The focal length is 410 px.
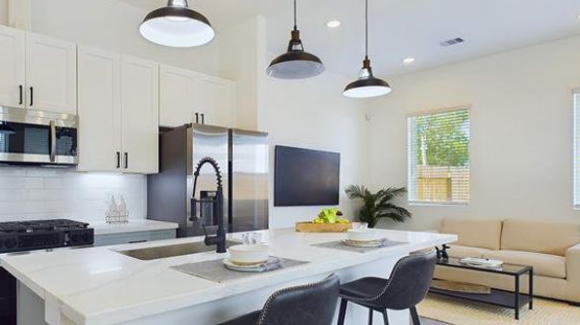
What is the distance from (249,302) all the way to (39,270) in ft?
3.11

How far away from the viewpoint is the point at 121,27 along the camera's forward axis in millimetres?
3957

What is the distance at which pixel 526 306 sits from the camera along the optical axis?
15.2 feet

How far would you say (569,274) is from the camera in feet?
15.7

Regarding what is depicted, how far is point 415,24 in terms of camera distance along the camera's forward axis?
4.94 m

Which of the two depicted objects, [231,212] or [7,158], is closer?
[7,158]

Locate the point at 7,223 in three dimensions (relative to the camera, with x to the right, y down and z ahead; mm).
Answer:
(-2193, 471, 2901)

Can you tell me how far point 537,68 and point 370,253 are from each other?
15.9 feet

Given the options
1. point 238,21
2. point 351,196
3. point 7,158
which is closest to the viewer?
point 7,158

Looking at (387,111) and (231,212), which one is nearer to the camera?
(231,212)

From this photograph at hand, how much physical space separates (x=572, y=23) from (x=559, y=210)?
223 cm

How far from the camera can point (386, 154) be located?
23.6 ft

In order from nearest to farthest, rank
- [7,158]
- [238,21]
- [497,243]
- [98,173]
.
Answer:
[7,158], [98,173], [238,21], [497,243]

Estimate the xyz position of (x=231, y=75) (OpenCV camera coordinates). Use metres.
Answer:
(-0.71, -1.01, 4.70)

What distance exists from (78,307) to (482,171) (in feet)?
20.1

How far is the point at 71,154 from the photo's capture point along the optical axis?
10.4 ft

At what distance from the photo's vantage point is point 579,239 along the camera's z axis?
530cm

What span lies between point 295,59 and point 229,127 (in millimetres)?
1869

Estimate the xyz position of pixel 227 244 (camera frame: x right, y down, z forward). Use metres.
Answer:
(-0.38, 0.48, 2.38)

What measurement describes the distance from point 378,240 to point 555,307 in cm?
318

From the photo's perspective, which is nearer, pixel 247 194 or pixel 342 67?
pixel 247 194

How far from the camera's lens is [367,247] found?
241cm

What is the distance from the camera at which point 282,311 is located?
4.63ft
